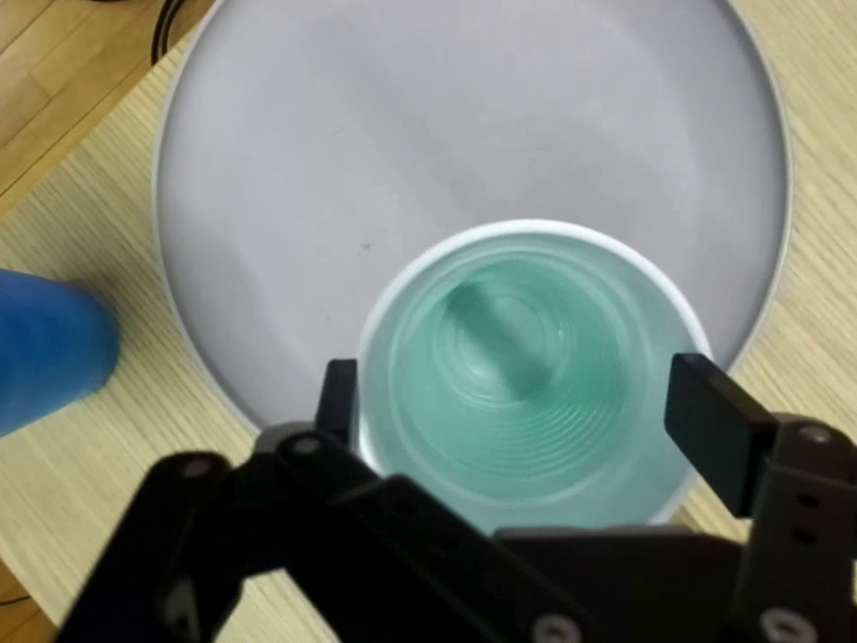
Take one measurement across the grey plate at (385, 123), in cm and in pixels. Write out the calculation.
Actual span ≈ 26.8 cm
Opposite edges: (155, 212), (787, 212)
Apparent span = 787 − 155 = 632 px
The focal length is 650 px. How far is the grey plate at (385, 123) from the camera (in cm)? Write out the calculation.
Distance = focal length × actual span ÷ apparent span = 650 × 26.8 ÷ 632 = 27.6 cm
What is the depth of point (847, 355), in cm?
27.2
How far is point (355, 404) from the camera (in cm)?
14.2
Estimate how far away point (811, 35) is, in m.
0.267
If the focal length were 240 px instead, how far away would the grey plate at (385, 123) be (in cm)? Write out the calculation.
Distance = focal length × actual span ÷ apparent span = 240 × 26.8 ÷ 632 = 10.2 cm
